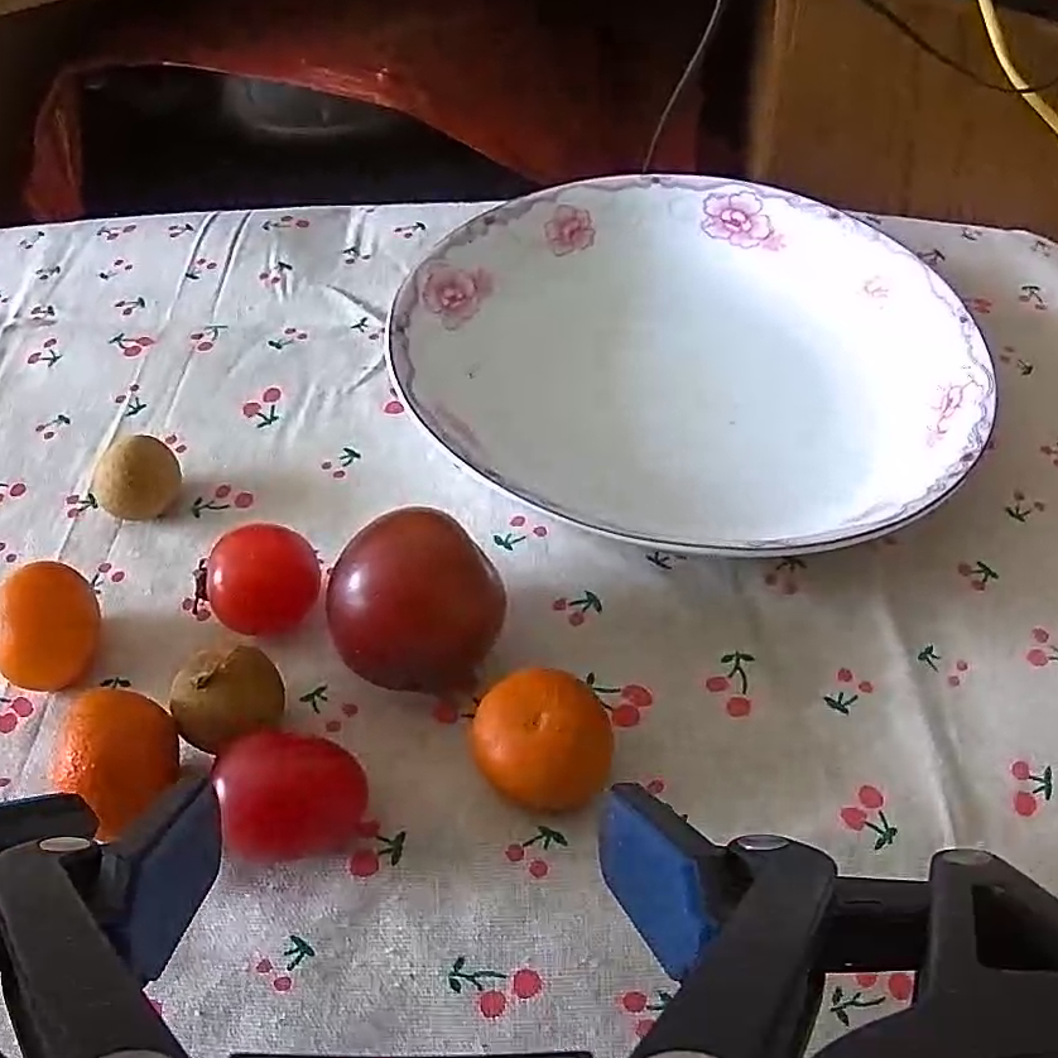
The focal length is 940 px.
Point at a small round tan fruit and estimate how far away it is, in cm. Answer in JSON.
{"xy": [225, 695], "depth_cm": 20.2}
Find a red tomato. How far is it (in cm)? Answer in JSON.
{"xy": [296, 797], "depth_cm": 18.4}
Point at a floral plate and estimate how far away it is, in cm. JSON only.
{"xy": [674, 364], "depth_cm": 28.3}
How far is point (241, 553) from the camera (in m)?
0.226
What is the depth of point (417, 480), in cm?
27.0
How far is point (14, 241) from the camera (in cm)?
37.8
